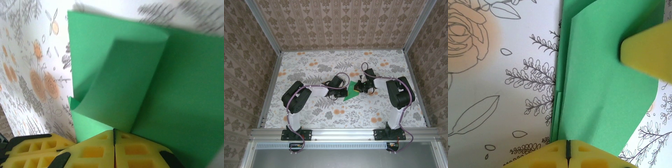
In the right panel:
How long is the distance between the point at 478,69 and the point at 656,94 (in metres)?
0.130

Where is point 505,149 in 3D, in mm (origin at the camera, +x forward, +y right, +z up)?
(78, -24, -29)

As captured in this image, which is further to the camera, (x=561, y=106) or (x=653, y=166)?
(x=653, y=166)

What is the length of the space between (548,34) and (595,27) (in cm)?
2.6

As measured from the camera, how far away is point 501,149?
7.7 cm

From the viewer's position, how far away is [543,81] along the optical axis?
0.084 metres

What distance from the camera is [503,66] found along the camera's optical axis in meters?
0.073

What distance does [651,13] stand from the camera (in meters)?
0.117

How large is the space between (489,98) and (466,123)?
0.013m

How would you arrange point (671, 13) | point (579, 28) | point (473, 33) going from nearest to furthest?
point (473, 33)
point (579, 28)
point (671, 13)

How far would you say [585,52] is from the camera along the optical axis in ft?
0.300

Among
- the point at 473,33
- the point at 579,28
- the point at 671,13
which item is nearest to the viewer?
the point at 473,33

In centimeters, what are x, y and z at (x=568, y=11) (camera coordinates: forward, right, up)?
(8.6, 0.4, 3.6)

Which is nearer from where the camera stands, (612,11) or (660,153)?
(612,11)

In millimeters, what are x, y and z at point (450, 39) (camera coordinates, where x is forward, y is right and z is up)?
(62, -39, 16)

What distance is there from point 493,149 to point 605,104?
6.6 cm

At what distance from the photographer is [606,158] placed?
0.069m

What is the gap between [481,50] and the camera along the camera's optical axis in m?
0.068

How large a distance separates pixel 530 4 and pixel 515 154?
6.7cm

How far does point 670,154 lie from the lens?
17.1cm

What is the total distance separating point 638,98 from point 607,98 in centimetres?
3.3

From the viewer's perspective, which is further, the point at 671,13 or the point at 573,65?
the point at 671,13

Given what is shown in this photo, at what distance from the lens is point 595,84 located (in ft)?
0.323
